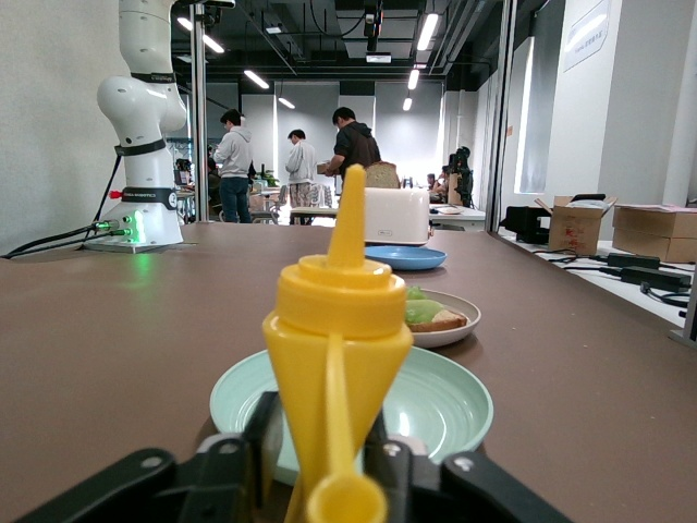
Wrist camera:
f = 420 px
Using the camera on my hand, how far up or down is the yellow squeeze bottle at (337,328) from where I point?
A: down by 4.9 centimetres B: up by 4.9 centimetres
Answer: B
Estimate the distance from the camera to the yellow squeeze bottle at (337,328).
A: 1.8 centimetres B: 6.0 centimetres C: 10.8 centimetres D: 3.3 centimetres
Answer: C
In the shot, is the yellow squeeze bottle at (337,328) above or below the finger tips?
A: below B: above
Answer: B
